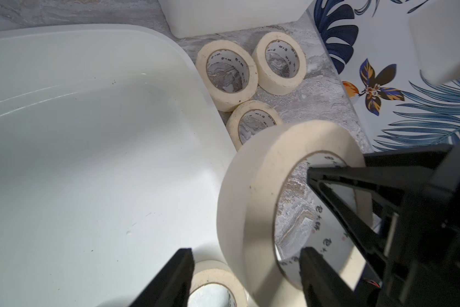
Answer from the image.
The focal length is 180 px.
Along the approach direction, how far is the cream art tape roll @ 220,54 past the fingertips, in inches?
12.6

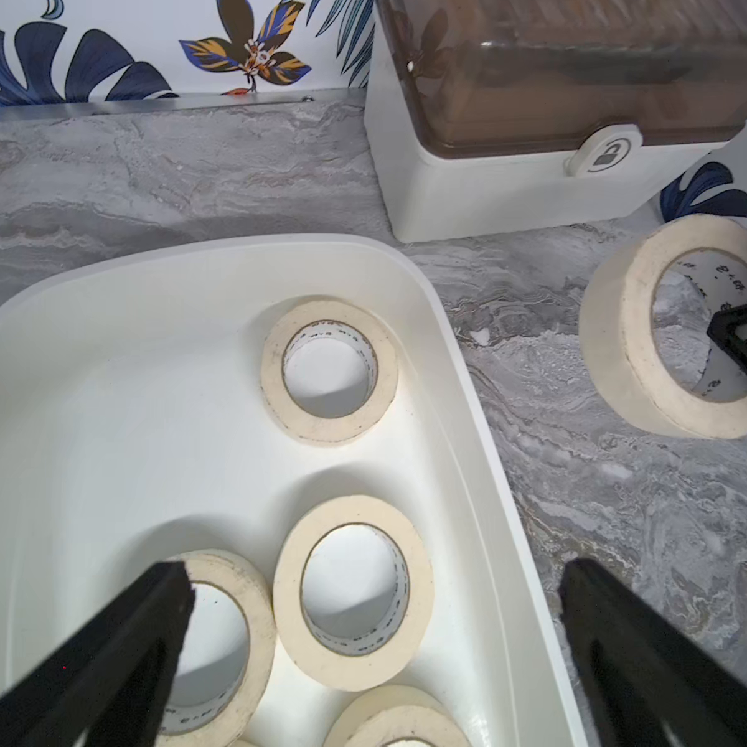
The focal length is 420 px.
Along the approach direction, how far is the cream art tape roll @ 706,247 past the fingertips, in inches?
7.0

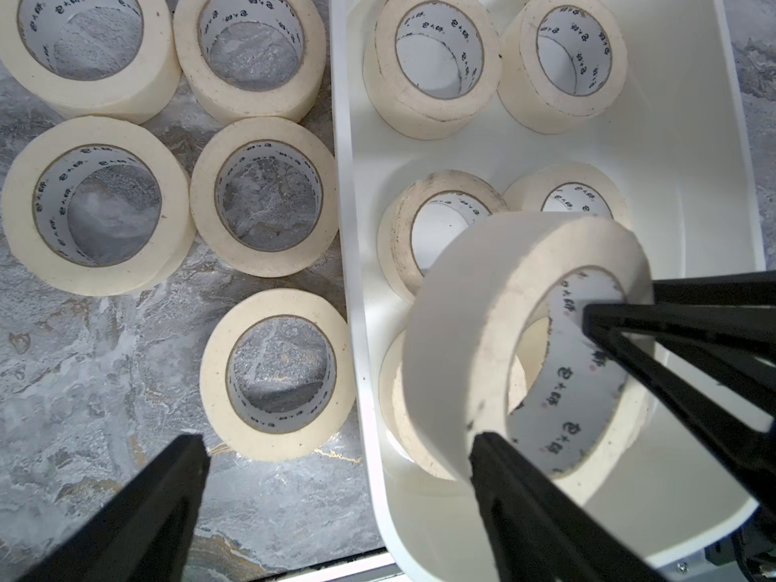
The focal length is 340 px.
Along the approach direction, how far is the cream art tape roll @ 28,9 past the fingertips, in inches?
8.8

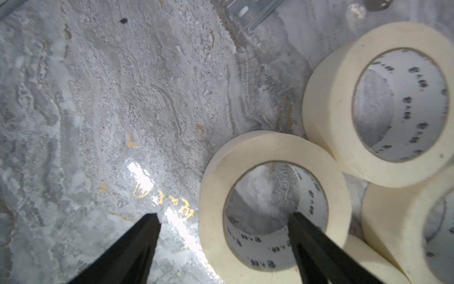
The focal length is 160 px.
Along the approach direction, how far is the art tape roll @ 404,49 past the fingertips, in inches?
2.8

